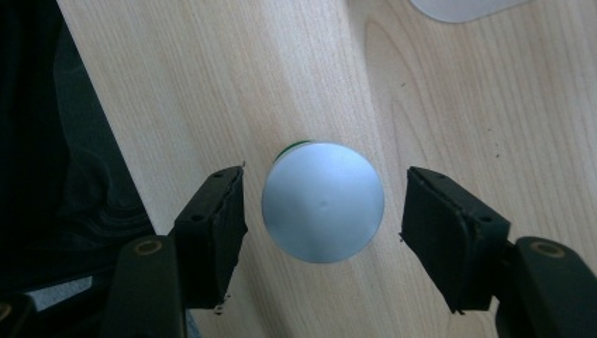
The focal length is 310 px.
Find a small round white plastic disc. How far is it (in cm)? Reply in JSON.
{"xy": [321, 199], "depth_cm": 9.7}
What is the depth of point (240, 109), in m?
0.146
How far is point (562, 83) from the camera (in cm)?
15.1
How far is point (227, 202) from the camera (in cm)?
8.2
